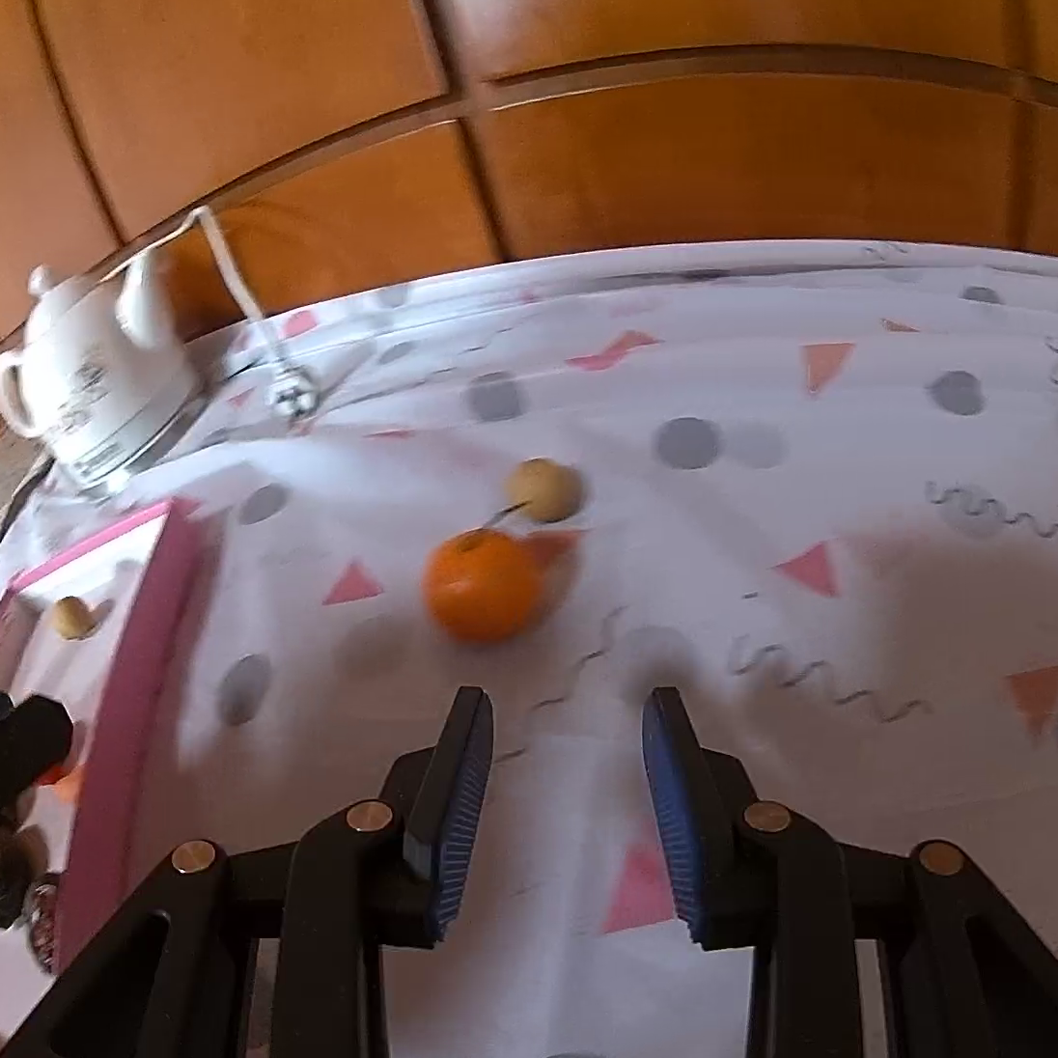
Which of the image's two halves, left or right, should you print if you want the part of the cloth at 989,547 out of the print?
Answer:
Left.
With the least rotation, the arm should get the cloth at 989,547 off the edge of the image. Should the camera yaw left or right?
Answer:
Left.
